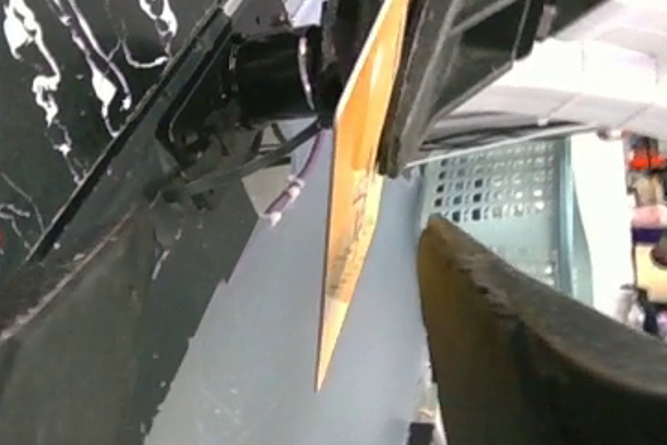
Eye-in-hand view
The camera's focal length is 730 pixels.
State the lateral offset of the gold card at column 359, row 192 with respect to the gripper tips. 17 mm to the right
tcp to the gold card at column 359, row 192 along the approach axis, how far 11 mm
